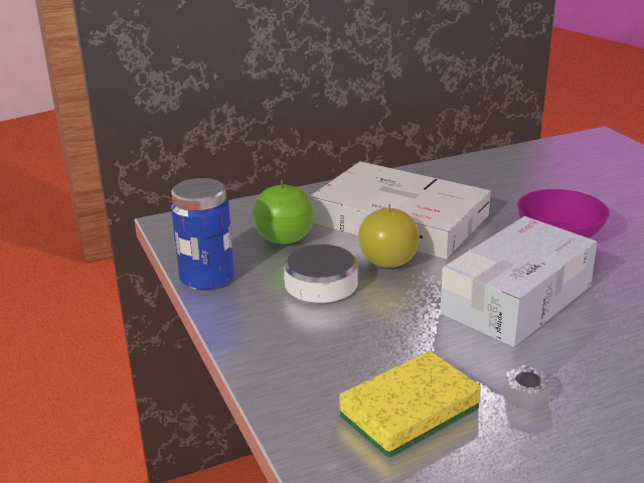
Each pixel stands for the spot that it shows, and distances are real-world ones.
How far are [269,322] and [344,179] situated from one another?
0.306 m

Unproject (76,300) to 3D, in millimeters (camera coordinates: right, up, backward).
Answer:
(-626, -151, -2195)

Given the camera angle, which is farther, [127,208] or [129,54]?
[127,208]

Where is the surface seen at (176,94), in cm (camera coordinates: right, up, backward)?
(-22.0, 22.4, -129.6)

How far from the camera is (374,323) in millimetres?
920

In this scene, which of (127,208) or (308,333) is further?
(127,208)

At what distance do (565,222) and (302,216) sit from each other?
351mm

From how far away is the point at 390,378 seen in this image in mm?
792

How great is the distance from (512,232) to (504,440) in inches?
11.51

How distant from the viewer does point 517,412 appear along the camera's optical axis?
2.576ft

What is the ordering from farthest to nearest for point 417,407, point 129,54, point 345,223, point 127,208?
1. point 127,208
2. point 129,54
3. point 345,223
4. point 417,407

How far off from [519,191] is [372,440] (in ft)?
1.881

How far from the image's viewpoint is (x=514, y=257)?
3.017 feet

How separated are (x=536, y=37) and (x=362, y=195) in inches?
23.94

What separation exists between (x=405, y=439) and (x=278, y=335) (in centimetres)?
21.7

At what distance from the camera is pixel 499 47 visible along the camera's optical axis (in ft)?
4.911

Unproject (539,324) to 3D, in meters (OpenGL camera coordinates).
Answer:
(0.234, -0.089, -0.904)

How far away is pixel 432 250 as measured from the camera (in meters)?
1.045

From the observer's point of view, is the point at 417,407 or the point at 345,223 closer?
the point at 417,407

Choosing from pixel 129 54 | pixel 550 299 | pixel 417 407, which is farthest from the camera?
pixel 129 54

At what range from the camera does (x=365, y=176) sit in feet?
3.841

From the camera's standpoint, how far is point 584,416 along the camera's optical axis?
77.7cm

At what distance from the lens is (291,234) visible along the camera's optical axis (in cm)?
105.2
